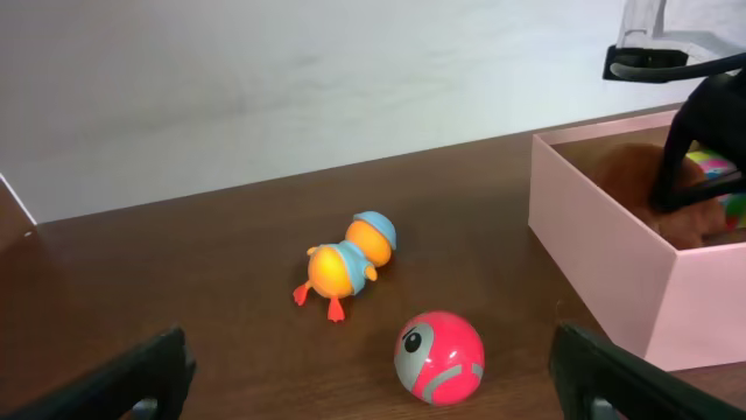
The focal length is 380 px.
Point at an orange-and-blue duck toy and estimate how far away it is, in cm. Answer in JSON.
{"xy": [343, 263], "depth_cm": 33.5}
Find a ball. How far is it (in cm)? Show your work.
Pixel: (438, 354)
Endpoints: (394, 358), (483, 358)
Size in pixels = 483 − 394 = 89 px
True size ≈ 5.5 cm
Distance = focal length × true size / size in pixels = 380 × 5.5 / 89 = 23.5 cm
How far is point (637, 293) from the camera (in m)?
0.22
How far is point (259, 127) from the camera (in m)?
0.59
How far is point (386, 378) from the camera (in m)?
0.28
